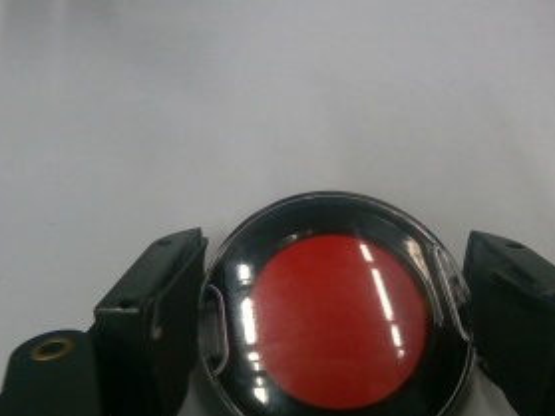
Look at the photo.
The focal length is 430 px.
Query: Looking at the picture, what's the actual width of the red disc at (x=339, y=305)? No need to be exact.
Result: I'd say 37 mm.
